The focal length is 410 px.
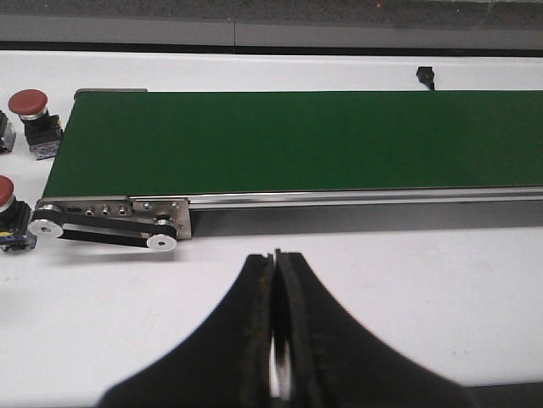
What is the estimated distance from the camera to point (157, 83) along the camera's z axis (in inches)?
23.22

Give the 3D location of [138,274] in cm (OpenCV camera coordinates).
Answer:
(-12.9, 8.6, 40.2)

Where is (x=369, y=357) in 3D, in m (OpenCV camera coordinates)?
(0.016, 0.028, 0.068)

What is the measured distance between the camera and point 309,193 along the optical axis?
39.2 cm

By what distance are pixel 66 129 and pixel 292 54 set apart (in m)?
0.367

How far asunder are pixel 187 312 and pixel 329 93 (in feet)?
0.938

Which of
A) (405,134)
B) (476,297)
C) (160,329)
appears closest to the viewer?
(160,329)

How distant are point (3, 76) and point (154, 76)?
0.203 metres

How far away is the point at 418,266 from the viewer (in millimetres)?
427

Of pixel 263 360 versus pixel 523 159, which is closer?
pixel 263 360

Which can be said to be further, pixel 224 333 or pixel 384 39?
pixel 384 39

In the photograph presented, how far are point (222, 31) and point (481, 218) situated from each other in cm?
43.7

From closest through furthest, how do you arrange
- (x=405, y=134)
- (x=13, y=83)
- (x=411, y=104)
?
(x=405, y=134) → (x=411, y=104) → (x=13, y=83)

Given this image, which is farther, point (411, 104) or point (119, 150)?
point (411, 104)

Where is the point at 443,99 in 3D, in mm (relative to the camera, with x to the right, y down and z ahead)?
(200, -100, 489)

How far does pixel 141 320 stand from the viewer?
0.374 metres

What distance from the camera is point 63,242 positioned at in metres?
0.420

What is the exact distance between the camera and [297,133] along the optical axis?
442 mm

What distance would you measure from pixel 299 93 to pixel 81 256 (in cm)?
28.9

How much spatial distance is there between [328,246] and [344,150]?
0.101 m

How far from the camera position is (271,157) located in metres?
0.417

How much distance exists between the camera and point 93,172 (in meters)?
0.391

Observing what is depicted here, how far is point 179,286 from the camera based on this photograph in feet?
1.304
